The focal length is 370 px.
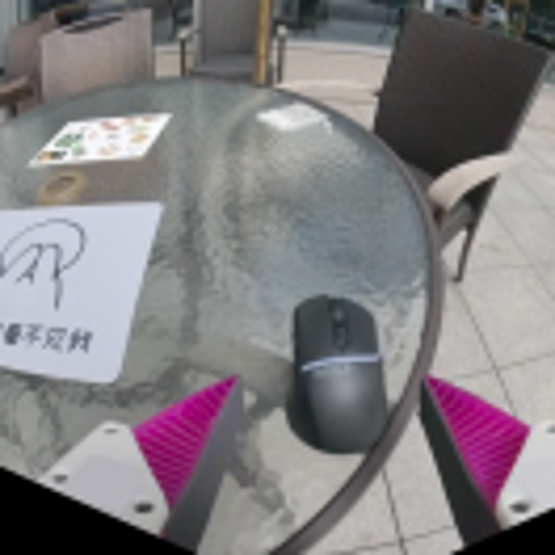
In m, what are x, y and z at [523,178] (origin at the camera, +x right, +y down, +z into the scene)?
(1.635, -0.635, 1.997)

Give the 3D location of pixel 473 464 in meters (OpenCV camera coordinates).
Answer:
(0.052, 0.055, 0.083)

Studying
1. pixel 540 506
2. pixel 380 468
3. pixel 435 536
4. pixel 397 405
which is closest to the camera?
pixel 540 506

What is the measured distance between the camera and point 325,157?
1.505 ft

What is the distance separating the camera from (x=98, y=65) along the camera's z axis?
112.8cm

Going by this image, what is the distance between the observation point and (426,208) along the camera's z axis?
387 millimetres

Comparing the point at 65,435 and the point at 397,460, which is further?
the point at 397,460

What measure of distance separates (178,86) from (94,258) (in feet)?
1.683

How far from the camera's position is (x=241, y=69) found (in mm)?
1890

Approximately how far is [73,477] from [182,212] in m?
0.323

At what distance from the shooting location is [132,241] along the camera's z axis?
1.112ft

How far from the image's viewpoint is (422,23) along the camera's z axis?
893 millimetres

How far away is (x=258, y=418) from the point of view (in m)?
0.227

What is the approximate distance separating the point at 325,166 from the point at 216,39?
2.244 meters

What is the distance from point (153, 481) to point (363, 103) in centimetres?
310.1

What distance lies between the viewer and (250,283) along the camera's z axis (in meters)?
0.307

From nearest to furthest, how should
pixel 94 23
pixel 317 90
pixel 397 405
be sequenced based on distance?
pixel 397 405 → pixel 317 90 → pixel 94 23

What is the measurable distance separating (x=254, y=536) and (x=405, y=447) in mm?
878

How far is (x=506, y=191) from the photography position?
6.117ft

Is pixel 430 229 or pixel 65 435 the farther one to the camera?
pixel 430 229

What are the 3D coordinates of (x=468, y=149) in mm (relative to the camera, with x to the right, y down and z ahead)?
(563, -375, 938)

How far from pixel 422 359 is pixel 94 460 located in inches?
9.11

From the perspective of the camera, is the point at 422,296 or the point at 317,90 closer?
the point at 422,296
